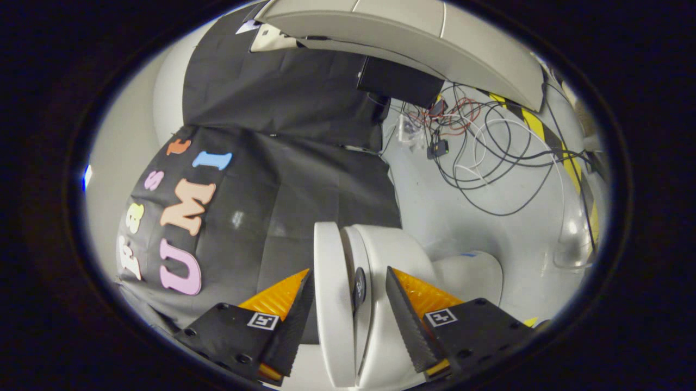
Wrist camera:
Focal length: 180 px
the point at column 498, row 232 distance from viewpoint (centimetres)	36
camera-nearest of the point at column 454, row 237 and the point at column 297, row 263	point at column 454, row 237
the point at column 498, row 170-the point at column 243, row 95 closer to camera	point at column 498, row 170
the point at column 498, row 170 to the point at column 297, row 263 straight line (centimetres)	86
